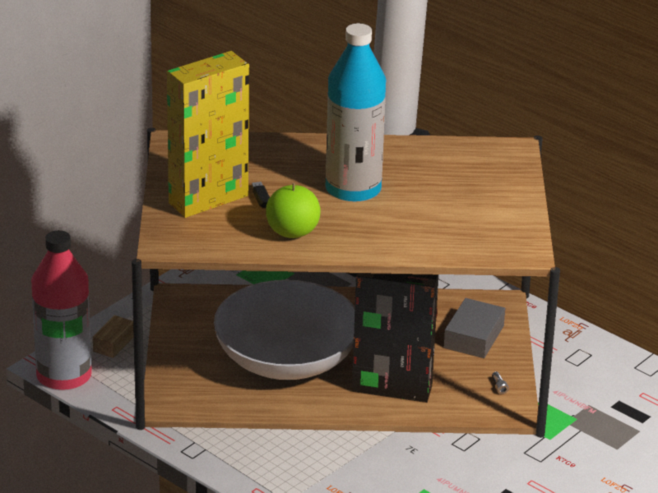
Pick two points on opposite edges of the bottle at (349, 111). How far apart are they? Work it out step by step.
Physical size ≈ 6.8 cm
Endpoints: (327, 111), (384, 113)
Size in the image = √((384 − 327)² + (113 − 111)²) = 57 px
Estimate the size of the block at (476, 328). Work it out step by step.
Physical size ≈ 6.4 cm
Endpoints: (450, 322), (498, 334)
Size in the image = √((498 − 450)² + (334 − 322)²) = 49 px
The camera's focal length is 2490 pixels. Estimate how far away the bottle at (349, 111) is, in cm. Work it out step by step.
Depth = focal length × physical size ÷ size in the image = 2490 × 6.8 ÷ 57 = 297.1 cm
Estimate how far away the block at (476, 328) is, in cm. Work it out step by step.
Depth = focal length × physical size ÷ size in the image = 2490 × 6.4 ÷ 49 = 325.2 cm
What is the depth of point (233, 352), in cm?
306.3
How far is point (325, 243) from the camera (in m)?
2.938
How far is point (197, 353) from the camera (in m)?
3.146
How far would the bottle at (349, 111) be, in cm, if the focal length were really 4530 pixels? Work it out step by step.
Depth = focal length × physical size ÷ size in the image = 4530 × 6.8 ÷ 57 = 540.4 cm
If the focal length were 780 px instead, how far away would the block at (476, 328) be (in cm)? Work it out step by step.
Depth = focal length × physical size ÷ size in the image = 780 × 6.4 ÷ 49 = 101.9 cm
